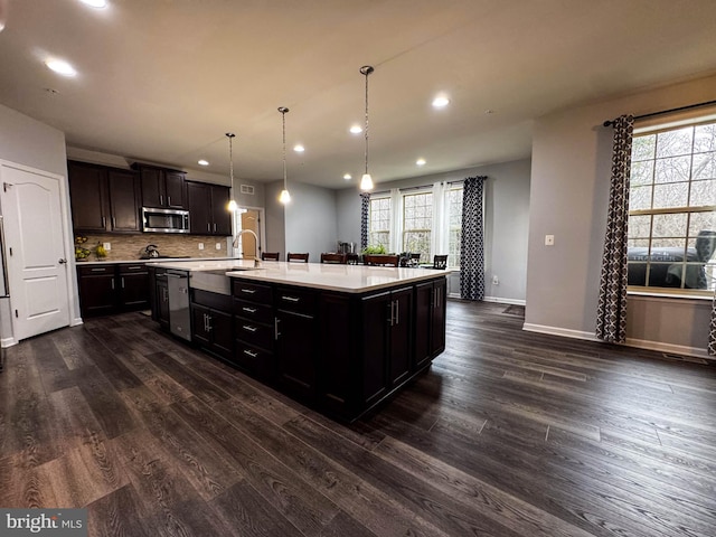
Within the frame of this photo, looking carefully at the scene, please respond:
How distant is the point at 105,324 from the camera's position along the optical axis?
13.6 feet

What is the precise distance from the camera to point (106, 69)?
8.46ft

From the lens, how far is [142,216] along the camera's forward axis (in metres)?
5.15

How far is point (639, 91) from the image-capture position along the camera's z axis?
9.84 feet

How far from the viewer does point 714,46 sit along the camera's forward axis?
7.58 ft

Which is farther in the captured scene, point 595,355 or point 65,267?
point 65,267

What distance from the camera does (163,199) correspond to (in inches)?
215

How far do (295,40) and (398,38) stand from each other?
0.78 m

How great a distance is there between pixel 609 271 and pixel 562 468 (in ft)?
8.54

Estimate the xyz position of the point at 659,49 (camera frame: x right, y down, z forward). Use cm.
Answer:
(243, -176, 235)

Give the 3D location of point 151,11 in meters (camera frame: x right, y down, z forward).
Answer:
(-1.37, -1.70, 1.93)

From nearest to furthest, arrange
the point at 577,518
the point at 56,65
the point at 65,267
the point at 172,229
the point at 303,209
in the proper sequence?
the point at 577,518 < the point at 56,65 < the point at 65,267 < the point at 172,229 < the point at 303,209

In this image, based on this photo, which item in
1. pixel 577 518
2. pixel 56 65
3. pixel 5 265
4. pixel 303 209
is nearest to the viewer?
pixel 577 518

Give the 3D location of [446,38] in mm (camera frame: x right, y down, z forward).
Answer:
(672, -1737, 2203)

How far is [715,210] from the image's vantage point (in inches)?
115

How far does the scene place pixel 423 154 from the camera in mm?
5121

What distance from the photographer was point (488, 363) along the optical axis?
2799 millimetres

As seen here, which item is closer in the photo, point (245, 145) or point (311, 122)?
point (311, 122)

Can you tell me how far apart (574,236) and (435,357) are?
2.33m

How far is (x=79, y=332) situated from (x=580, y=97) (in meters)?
6.59

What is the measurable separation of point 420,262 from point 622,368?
425 centimetres

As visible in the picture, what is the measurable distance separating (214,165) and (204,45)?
3905 mm

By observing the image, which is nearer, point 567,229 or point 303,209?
point 567,229
